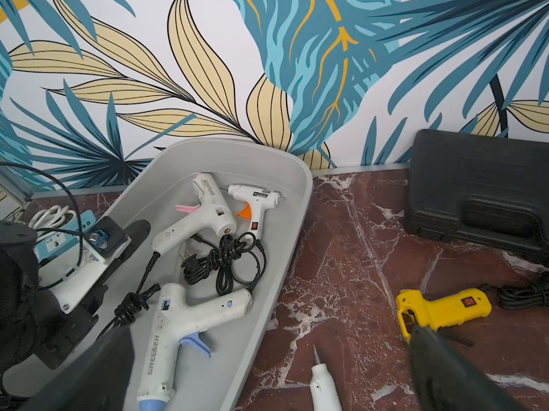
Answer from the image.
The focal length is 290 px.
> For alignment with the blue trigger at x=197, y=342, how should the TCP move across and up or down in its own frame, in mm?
left by 100 millimetres, then down by 284 millimetres
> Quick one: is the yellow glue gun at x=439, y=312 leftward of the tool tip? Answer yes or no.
no
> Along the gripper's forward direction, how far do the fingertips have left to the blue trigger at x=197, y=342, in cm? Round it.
approx. 20 centimetres
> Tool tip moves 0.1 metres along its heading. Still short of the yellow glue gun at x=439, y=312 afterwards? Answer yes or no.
yes
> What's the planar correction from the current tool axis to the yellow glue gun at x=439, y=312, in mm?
right by 221 millimetres, then down by 229 millimetres
